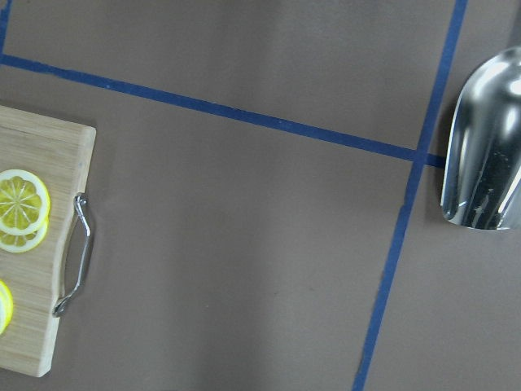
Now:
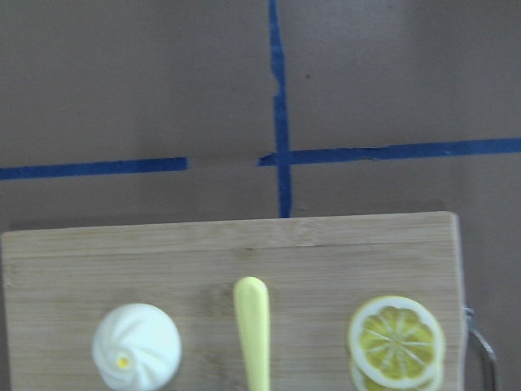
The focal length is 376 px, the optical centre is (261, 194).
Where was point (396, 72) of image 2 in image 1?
[88, 17]
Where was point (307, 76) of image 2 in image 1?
[29, 1]
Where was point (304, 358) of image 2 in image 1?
out of view
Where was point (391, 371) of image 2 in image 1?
[8, 221]
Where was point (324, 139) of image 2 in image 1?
[27, 51]
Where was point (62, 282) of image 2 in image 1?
out of view
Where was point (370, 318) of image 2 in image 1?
[5, 181]
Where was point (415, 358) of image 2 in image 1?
[25, 216]
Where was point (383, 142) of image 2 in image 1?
[66, 66]
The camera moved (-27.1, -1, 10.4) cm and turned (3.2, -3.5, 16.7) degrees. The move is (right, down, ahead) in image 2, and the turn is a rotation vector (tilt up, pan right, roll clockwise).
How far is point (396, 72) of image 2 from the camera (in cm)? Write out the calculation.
In image 1: (88, 17)
Lens distortion: small
Corrected for the turn = (88, 17) rotated by (-3.2, 3.5, -16.7) degrees = (80, 97)
Shift in x = 80 − 396 = -316 px
Pixels from centre = 80 − 261 = -181 px
Depth = (focal length × move right − pixels from centre × move ahead) / shift = (376 × (-27.1) − (-181) × 10.4) / (-316) = (-10189.6 − (-1882.4)) / (-316) = -8307.2 / (-316) = 26.3 cm
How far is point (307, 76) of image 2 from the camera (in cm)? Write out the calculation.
In image 1: (29, 1)
Lens distortion: small
Corrected for the turn = (29, 1) rotated by (-3.2, 3.5, -16.7) degrees = (24, 100)
Shift in x = 24 − 307 = -283 px
Pixels from centre = 24 − 261 = -237 px
Depth = (focal length × move right − pixels from centre × move ahead) / shift = (376 × (-27.1) − (-237) × 10.4) / (-283) = (-10189.6 − (-2464.8)) / (-283) = -7724.8 / (-283) = 27.3 cm
